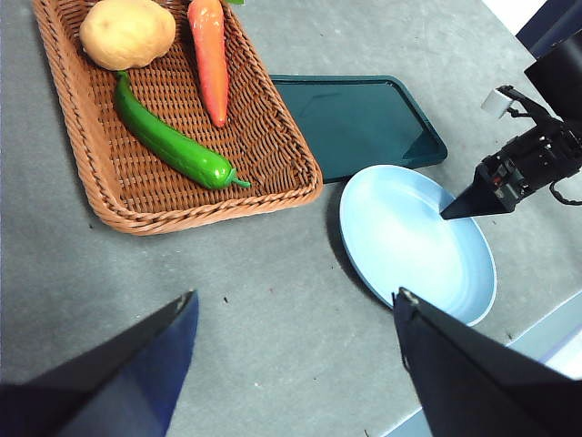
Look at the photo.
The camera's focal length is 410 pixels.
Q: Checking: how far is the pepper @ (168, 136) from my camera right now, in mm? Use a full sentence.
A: Relative to the camera, the pepper @ (168, 136) sits at a depth of 358mm.
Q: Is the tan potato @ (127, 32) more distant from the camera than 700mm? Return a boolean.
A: false
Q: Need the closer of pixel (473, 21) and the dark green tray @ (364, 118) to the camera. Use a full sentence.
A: Comparing pixel (473, 21) and the dark green tray @ (364, 118), the smaller distance from the camera belongs to the dark green tray @ (364, 118).
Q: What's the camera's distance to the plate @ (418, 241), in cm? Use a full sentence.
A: From where the picture was taken, the plate @ (418, 241) is about 46.3cm away.
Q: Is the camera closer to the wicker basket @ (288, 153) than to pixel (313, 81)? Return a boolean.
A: true
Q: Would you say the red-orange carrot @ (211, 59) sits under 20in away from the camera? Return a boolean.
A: true
